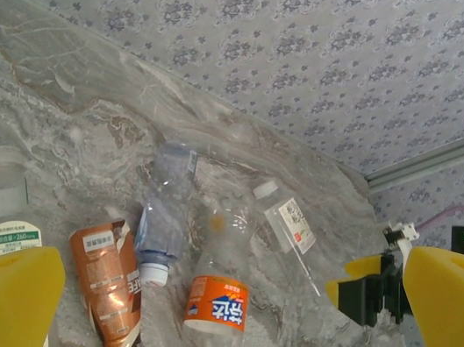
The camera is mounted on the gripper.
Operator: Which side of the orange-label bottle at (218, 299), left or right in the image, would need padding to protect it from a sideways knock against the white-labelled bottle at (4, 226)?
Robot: left
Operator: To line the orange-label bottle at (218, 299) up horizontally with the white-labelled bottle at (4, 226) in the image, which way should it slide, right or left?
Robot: left
